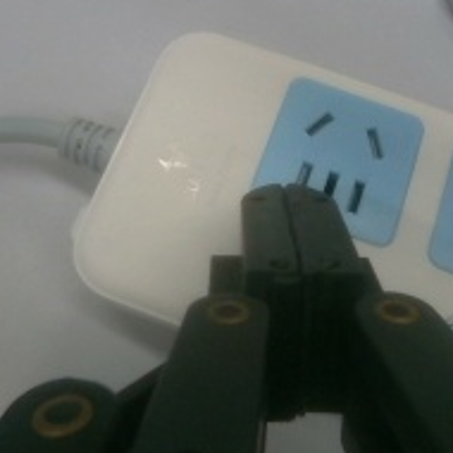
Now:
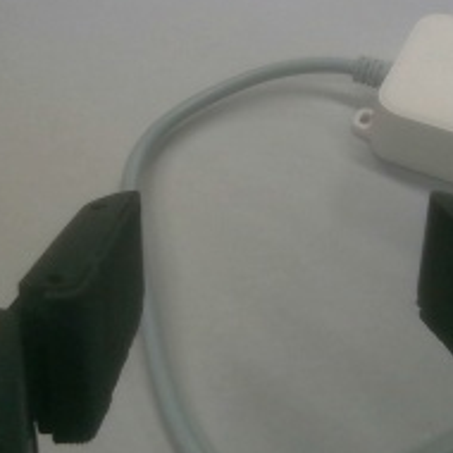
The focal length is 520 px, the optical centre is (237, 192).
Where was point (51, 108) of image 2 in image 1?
out of view
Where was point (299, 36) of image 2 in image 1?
[2, 31]
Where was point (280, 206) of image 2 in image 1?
out of view
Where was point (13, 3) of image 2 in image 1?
out of view
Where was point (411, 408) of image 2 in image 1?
out of view
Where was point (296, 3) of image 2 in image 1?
out of view
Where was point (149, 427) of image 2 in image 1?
out of view
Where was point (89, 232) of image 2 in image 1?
on the gripper
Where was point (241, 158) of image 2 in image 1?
out of view
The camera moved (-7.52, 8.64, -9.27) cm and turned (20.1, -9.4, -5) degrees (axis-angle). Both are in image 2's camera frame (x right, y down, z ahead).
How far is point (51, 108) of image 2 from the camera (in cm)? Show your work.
Same point in image 1: out of view, so can't triangulate
Estimated depth ≈ 25.2 cm
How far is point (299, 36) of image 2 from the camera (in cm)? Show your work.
Same point in image 1: (2, 31)
Lens distortion: small
With the camera's turn undone = (2, 31) rotated by (-20.1, 9.4, 5) degrees = (113, 208)
Parallax in x = 113 − 299 = -186 px
Pixels from centre = 113 − 237 = -124 px
Depth = (focal length × move right − pixels from centre × move ahead) / parallax = (520 × (-7.52) − (-124) × (-9.27)) / (-186) = (-3910.4 − 1149.48) / (-186) = -5059.88 / (-186) = 27.2 cm
